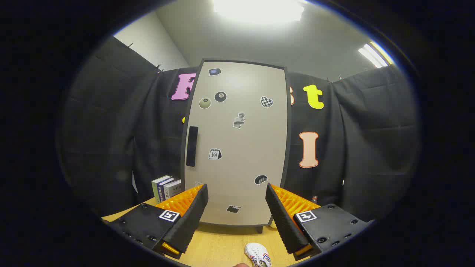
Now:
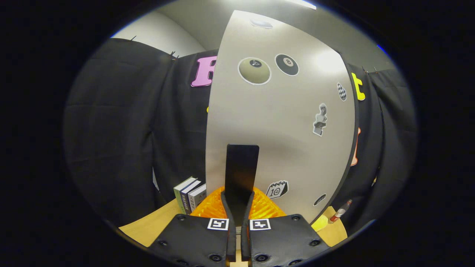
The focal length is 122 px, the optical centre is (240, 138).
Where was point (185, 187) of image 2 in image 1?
[161, 181]
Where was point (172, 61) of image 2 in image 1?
[157, 73]
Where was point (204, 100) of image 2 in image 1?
[180, 112]
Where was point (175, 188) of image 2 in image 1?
[153, 181]
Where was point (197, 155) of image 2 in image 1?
[172, 159]
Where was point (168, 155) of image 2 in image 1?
[147, 158]
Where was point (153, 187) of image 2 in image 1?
[133, 189]
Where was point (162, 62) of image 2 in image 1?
[149, 74]
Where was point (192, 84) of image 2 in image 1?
[172, 97]
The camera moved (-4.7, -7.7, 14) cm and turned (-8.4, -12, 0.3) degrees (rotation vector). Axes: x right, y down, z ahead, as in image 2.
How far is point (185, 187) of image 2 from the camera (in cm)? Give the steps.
In image 1: (161, 181)
Lens distortion: too large to triangulate
Depth by eye ≈ 46.7 cm
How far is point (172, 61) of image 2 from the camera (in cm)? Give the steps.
In image 1: (157, 73)
Lens distortion: too large to triangulate
Depth by eye ≈ 78.9 cm
